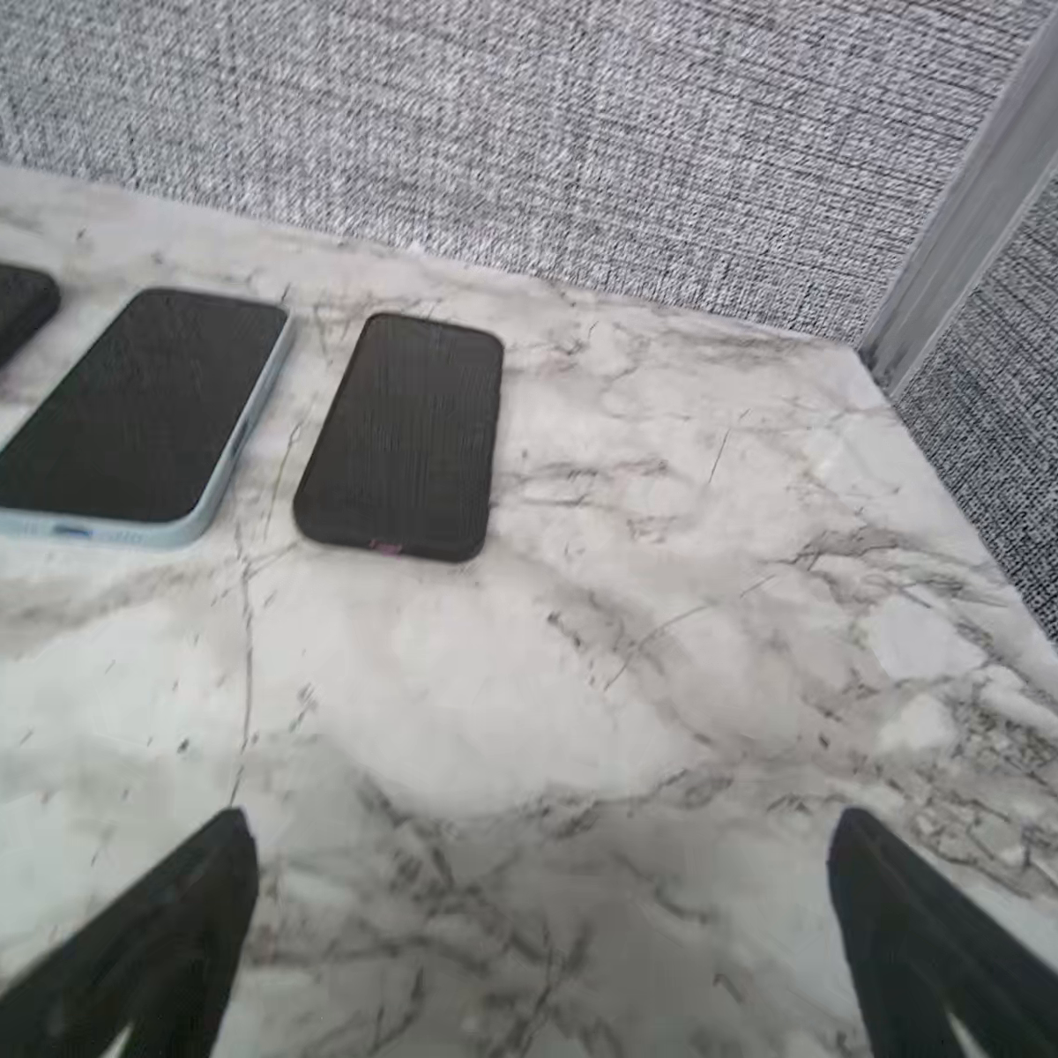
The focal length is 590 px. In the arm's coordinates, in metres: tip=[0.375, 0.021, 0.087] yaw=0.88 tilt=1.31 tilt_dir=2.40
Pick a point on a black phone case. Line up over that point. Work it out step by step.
Black phone case: pixel (397, 479)
Where the gripper would land: (477, 974)
Offset right in the image ≈ -0.048 m
Offset up in the image ≈ 0.157 m
Image right, in the arm's axes = (cos(yaw), sin(yaw)) = (cos(0.88), sin(0.88)) = (0.637, 0.771)
Image up, in the arm's axes = (-sin(yaw), cos(yaw)) = (-0.771, 0.637)
Move = offset right × image right + offset up × image up = -0.048 × (0.637, 0.771) + 0.157 × (-0.771, 0.637) = (-0.152, 0.063) m
Goal = tip + move = (0.375, 0.021) + (-0.152, 0.063) = (0.223, 0.084) m
Distance to move = √((-0.152)² + 0.063²) = 0.165 m
Lined up before moving (within 0.02 m)? 0.165 ≥ 0.02, so no
